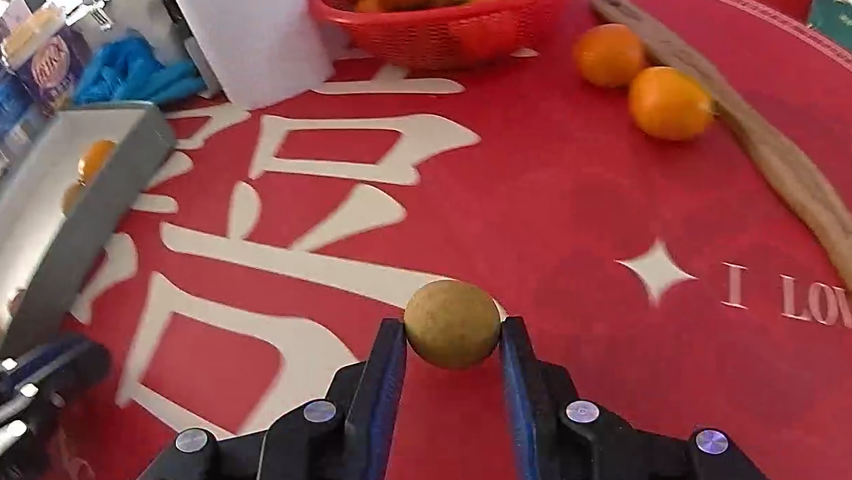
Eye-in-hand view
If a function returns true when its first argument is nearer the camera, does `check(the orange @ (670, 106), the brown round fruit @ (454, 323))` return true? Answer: no
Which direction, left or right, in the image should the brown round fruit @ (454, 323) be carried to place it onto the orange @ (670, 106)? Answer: right
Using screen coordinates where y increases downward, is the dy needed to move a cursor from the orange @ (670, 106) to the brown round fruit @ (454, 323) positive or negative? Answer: positive
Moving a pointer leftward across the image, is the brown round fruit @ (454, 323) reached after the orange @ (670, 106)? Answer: yes
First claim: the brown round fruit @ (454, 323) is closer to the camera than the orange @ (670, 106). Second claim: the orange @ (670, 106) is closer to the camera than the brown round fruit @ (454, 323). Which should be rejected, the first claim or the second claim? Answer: the second claim
